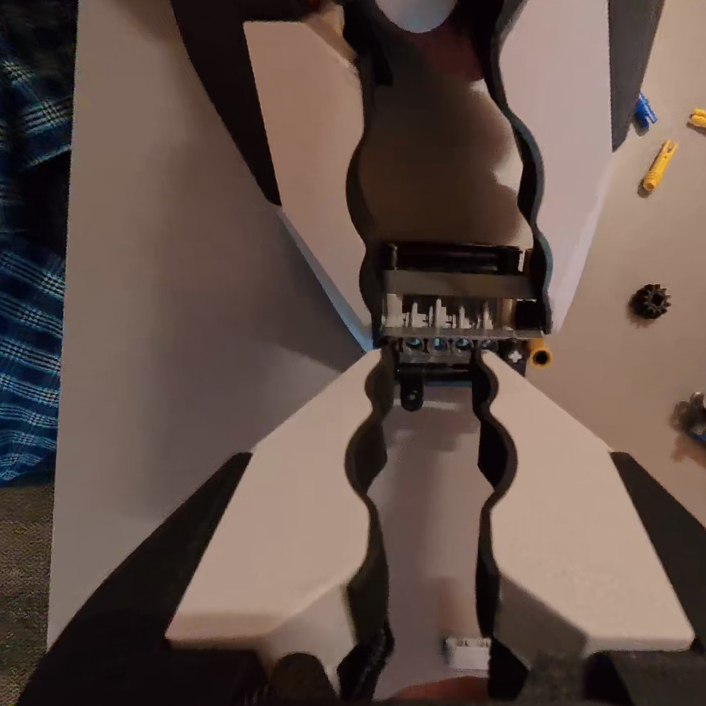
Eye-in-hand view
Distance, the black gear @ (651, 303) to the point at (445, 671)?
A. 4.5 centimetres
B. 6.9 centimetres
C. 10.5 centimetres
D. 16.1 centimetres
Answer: D.
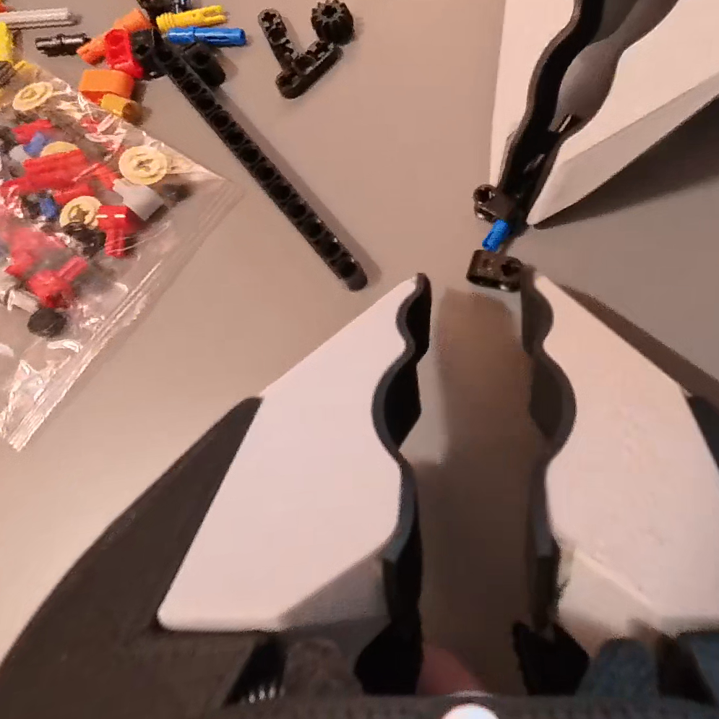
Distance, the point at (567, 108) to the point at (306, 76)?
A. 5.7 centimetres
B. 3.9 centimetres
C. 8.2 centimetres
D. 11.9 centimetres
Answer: C.
